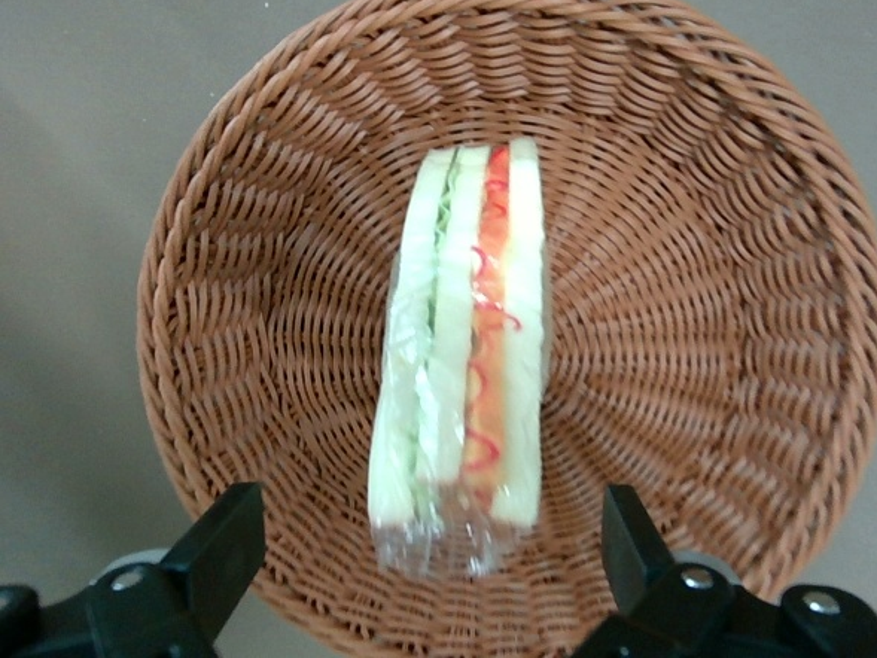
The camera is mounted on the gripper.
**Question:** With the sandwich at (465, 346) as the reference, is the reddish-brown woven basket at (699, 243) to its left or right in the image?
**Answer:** right

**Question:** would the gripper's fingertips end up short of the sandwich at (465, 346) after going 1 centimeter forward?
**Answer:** Yes

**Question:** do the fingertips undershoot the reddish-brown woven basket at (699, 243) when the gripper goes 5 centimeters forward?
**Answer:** Yes

